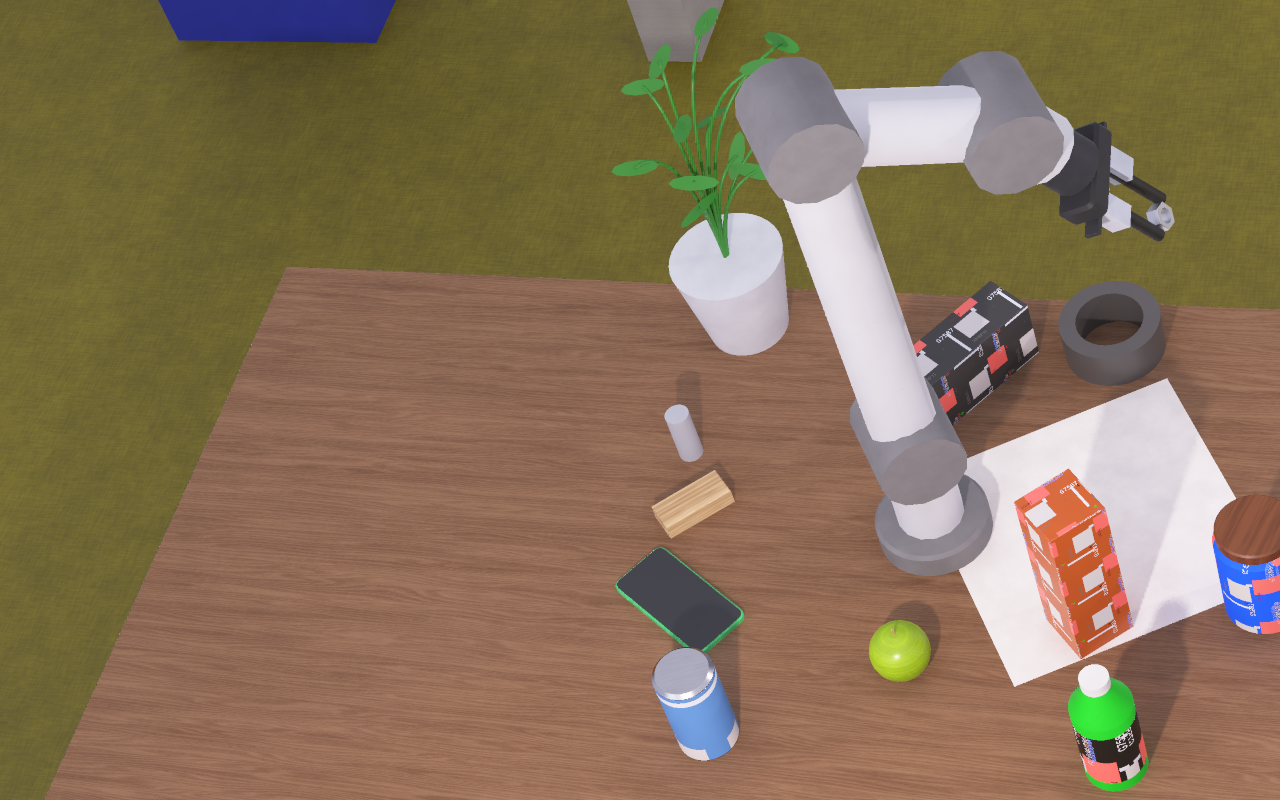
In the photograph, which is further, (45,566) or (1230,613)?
(45,566)

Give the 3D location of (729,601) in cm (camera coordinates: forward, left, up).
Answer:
(336.4, -9.8, -22.0)

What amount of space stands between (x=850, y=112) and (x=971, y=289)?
164.5cm

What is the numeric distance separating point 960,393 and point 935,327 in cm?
7.9

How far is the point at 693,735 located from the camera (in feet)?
10.522

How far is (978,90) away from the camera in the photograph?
2.935 meters

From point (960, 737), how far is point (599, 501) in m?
0.555

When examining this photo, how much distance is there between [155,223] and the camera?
198.93 inches

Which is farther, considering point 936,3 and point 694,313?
point 936,3

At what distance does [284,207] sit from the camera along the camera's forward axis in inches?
196.70

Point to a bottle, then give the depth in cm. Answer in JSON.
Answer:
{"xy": [1107, 730], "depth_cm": 301.3}

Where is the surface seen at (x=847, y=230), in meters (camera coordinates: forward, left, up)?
(2.956, -0.199, 0.163)

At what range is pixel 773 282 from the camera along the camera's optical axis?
351.9 centimetres

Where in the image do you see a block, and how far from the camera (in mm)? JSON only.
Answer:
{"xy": [693, 504], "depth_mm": 3448}

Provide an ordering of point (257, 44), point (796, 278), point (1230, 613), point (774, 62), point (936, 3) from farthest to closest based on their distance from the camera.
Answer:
1. point (257, 44)
2. point (936, 3)
3. point (796, 278)
4. point (1230, 613)
5. point (774, 62)

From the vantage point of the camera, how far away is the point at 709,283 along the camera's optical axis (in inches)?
138.63

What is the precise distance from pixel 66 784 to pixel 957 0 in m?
2.130

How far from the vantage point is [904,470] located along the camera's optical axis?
3.196m

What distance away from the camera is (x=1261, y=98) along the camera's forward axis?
15.056 feet
